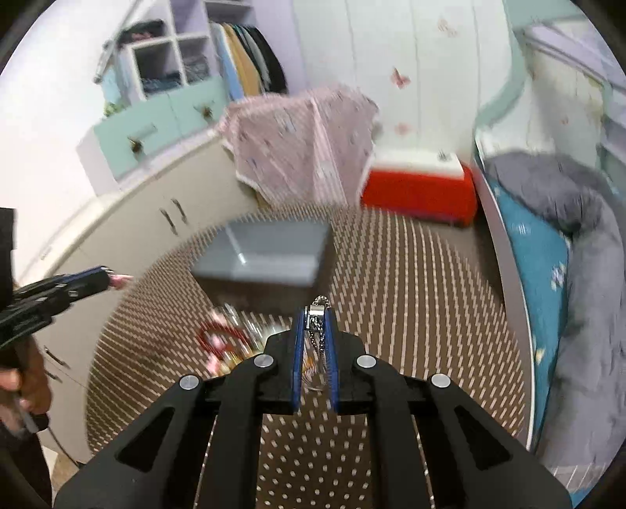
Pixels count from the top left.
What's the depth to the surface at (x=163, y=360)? about 23.3 cm
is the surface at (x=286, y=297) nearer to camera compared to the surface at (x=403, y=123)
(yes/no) yes
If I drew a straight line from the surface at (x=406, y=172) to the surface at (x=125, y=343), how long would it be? about 139.0 cm
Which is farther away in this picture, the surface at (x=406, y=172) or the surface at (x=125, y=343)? the surface at (x=406, y=172)
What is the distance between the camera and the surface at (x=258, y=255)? about 32.7 cm
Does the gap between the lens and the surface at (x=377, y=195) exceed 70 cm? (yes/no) yes
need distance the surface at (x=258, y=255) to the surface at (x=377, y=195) about 120.5 cm
